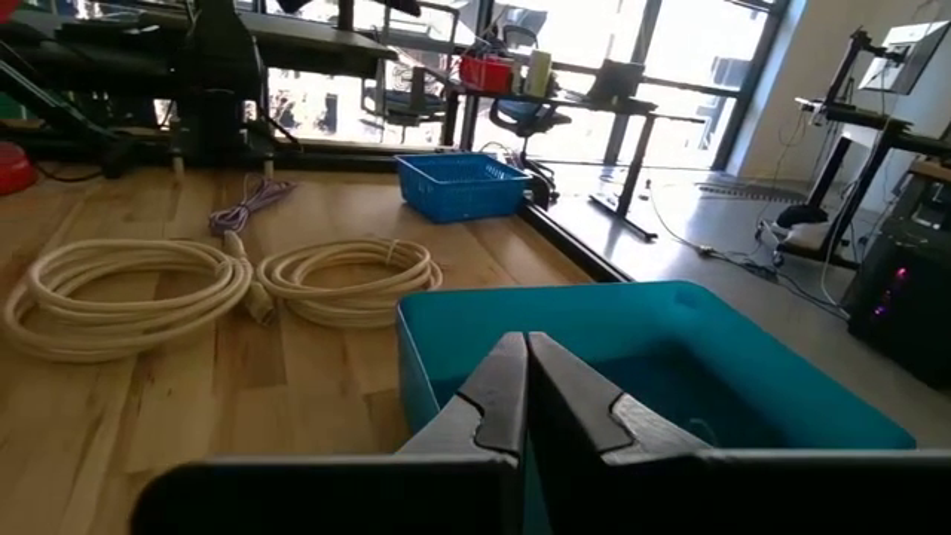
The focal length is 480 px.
### For pointing straight at the bin at (x=670, y=370), is the needed shift up or down in the camera frame?
down

### Is the bin at (x=670, y=370) to the gripper's left or to its right?
right

### How much approach distance remains between the fingertips and the bin at (x=670, y=370), in inches?
9.3

